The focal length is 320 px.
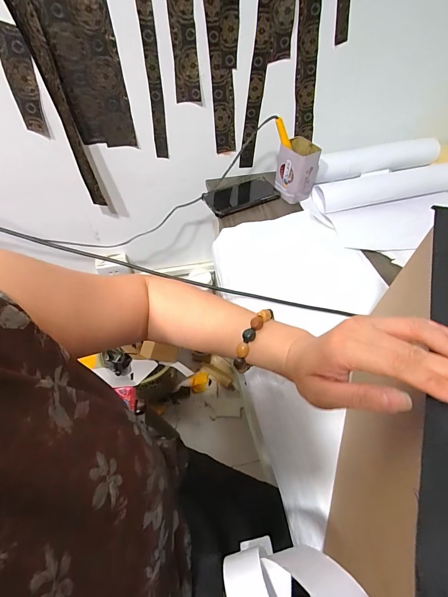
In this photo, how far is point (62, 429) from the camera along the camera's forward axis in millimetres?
219

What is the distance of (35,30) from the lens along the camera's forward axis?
53.3 cm

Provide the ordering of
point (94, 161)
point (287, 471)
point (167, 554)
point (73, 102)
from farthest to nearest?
point (94, 161), point (73, 102), point (287, 471), point (167, 554)

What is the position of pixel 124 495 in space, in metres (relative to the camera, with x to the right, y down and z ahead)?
(-0.074, 0.147, 0.238)

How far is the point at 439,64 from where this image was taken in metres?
0.658

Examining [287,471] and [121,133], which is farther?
[121,133]

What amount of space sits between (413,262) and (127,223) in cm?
70.6

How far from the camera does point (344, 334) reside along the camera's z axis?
0.241 m

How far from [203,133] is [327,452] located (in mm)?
668

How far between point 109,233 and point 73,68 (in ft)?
1.261

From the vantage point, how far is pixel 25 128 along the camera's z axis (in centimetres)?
64.4

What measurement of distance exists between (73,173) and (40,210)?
0.147 metres

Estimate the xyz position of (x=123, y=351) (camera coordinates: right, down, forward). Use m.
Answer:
(-0.301, 0.159, 0.957)

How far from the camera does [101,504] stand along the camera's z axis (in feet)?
0.720

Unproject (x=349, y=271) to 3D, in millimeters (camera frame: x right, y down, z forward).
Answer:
(253, -55, 640)

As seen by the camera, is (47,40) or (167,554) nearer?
(167,554)

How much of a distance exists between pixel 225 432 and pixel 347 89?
1.061 m

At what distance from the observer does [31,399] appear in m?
0.202

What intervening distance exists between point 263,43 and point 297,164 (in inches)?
8.86

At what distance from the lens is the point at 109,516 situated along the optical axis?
22.3 cm

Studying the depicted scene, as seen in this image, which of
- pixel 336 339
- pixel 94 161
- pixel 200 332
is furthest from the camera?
pixel 94 161

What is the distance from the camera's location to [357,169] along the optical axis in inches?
30.51

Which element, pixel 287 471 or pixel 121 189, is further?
pixel 121 189
